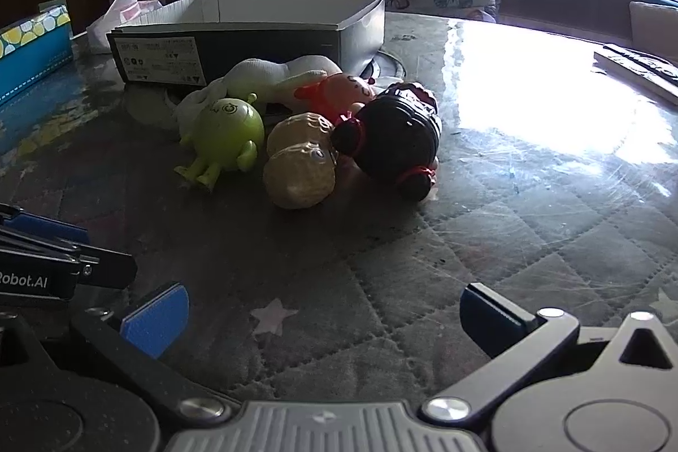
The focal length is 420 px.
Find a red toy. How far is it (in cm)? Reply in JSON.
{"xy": [331, 98], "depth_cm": 28.5}
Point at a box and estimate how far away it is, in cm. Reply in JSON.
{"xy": [14, 57], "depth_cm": 46.2}
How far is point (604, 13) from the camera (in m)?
1.486
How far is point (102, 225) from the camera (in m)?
0.243
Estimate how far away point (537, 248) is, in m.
0.210
